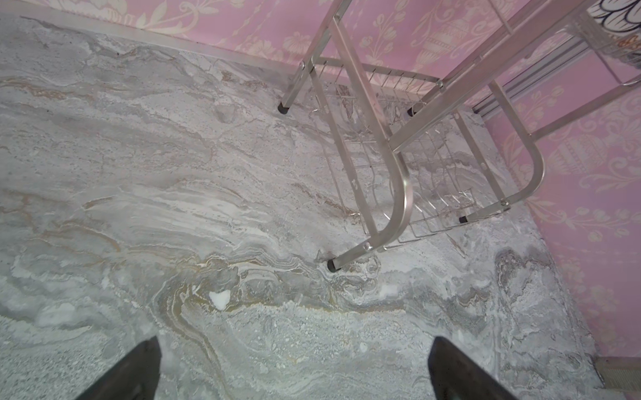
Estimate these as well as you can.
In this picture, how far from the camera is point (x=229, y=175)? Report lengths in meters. roughly 0.330 m
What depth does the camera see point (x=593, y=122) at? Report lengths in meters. roughly 0.660 m
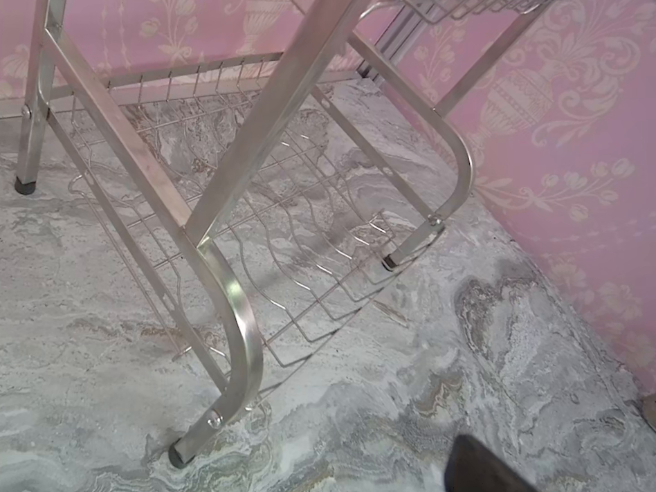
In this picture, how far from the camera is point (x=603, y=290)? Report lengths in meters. roughly 0.772 m
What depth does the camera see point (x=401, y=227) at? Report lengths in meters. roughly 0.610 m
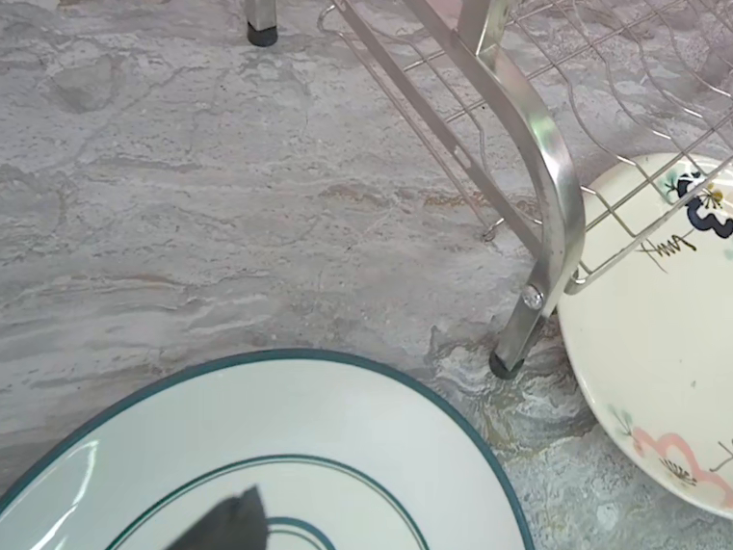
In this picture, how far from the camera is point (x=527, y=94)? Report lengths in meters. roughly 0.212 m
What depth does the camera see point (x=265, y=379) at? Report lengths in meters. roughly 0.305 m
